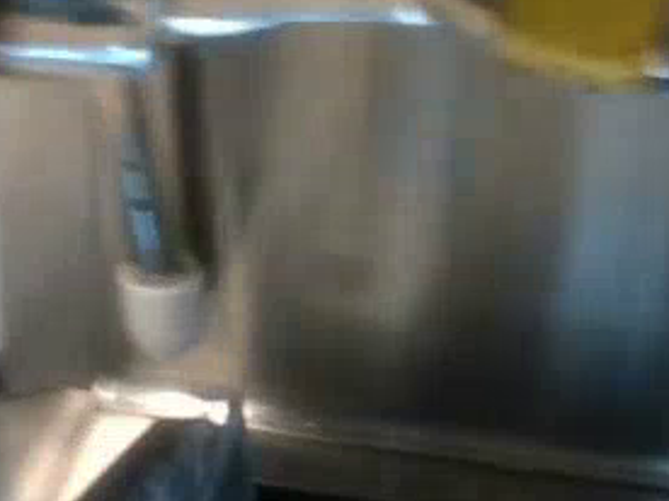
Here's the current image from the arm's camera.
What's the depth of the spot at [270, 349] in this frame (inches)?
10.6 inches
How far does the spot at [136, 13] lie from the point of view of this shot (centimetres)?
15.1 centimetres
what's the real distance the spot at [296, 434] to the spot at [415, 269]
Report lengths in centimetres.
4.3 centimetres
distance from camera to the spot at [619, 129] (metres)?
0.229 metres
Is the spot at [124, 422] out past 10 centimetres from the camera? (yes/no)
Yes
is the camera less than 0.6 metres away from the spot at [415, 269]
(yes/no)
Yes
